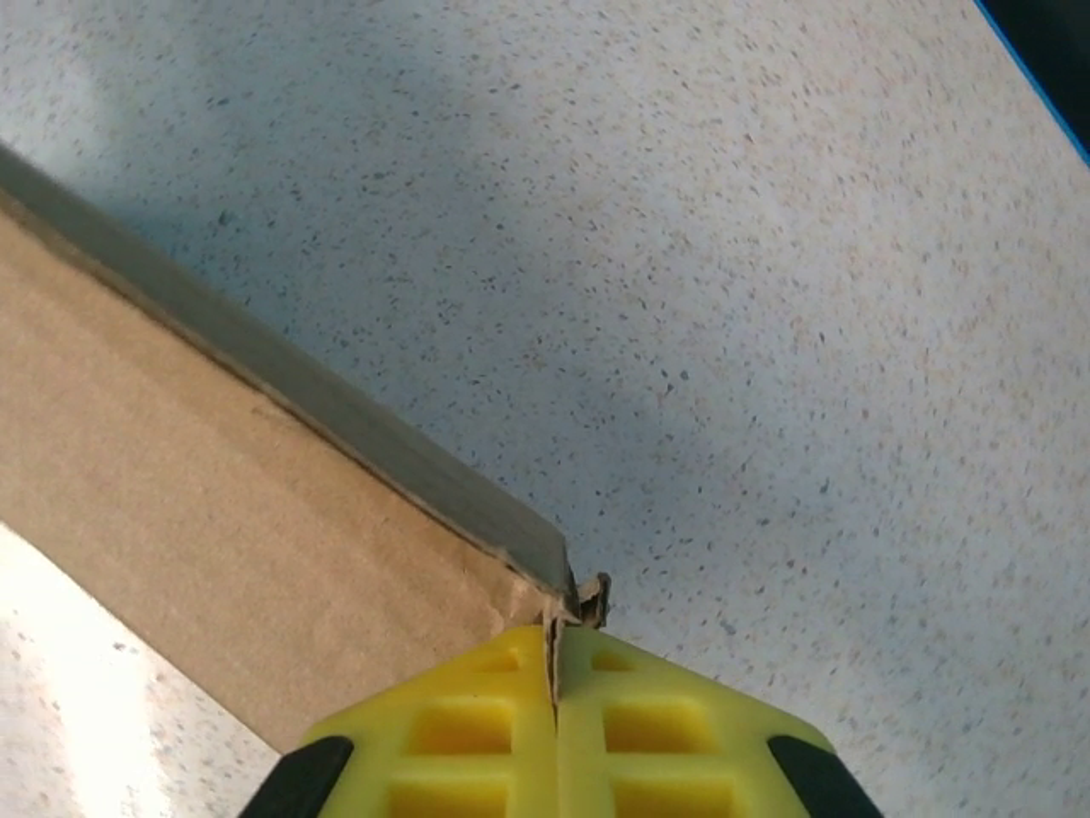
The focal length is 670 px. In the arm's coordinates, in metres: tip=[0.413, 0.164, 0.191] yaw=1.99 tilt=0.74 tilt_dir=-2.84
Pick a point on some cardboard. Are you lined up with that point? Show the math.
Cardboard: pixel (281, 535)
Where the gripper would land if lowered vertically: (509, 627)
Offset right in the picture: about -0.046 m
Offset up in the picture: about 0.020 m
Picture right, in the arm's axes = (cos(yaw), sin(yaw)) = (cos(1.99), sin(1.99)) = (-0.407, 0.913)
Picture up, in the arm's axes = (-sin(yaw), cos(yaw)) = (-0.913, -0.407)
Move = offset right * picture right + offset up * picture up = -0.046 * (-0.407, 0.913) + 0.020 * (-0.913, -0.407) = (0.000, -0.050) m
Goal = tip + move = (0.413, 0.164) + (0.000, -0.050) = (0.413, 0.114) m
Length of the move = sqrt(0.000^2 + (-0.050)^2) = 0.050 m
Lined up (within 0.02 m)? 0.050 >= 0.02, so no
